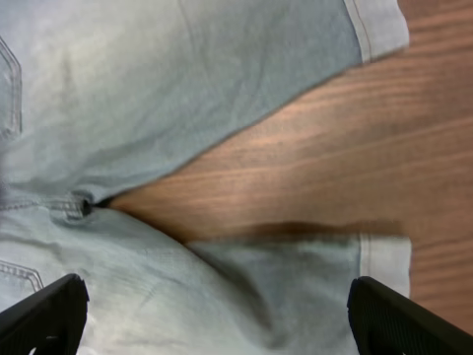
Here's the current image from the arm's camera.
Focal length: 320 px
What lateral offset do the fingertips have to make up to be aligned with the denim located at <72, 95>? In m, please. 0.135 metres left to line up with the denim located at <72, 95>.
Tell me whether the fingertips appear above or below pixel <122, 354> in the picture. The fingertips appear above pixel <122, 354> in the picture.
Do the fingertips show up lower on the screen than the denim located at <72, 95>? Yes.
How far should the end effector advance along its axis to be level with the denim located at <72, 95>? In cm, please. Around 22.6 centimetres to go.
